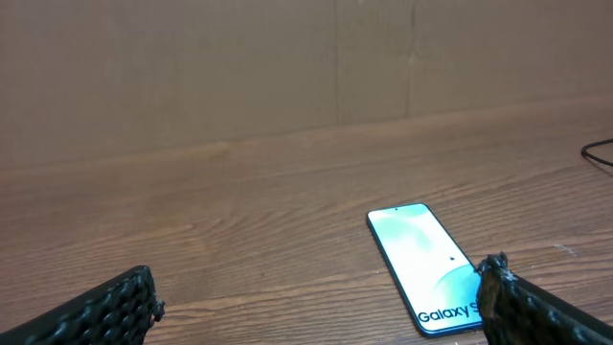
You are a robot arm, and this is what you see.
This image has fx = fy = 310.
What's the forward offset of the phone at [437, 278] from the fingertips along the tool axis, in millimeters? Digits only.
138
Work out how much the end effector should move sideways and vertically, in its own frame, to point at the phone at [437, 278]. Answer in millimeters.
right 117; down 135
